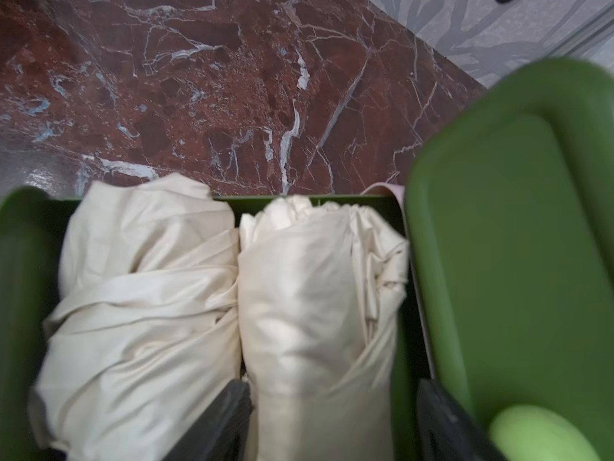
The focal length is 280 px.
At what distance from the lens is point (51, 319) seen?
106 millimetres

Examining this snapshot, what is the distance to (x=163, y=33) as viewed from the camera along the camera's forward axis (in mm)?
277

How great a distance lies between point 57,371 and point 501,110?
0.157 metres

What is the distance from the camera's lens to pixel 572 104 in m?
0.064

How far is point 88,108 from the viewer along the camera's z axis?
0.758ft

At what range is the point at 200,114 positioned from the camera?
267 mm

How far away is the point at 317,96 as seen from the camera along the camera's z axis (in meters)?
0.337

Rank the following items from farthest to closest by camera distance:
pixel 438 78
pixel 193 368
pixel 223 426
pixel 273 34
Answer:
pixel 438 78 → pixel 273 34 → pixel 193 368 → pixel 223 426

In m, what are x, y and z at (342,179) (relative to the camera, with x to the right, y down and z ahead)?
(0.041, -0.053, 0.314)

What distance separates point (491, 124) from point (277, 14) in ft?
1.160

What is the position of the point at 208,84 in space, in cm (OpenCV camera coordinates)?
(-9.3, -13.0, 28.1)

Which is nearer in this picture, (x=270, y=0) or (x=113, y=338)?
(x=113, y=338)

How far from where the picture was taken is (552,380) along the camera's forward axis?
0.076m

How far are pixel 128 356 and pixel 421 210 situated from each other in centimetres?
11.5

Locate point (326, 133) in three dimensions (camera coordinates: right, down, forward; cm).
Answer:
(2.4, -10.5, 32.5)

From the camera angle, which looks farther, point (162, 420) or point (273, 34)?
point (273, 34)

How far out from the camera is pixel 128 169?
229mm

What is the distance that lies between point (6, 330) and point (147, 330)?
42 mm

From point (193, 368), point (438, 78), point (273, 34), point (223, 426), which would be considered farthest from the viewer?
point (438, 78)

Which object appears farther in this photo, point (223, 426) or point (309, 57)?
point (309, 57)

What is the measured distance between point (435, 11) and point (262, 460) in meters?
0.664

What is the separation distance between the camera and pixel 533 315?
0.080 metres

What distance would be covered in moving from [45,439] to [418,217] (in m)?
0.150
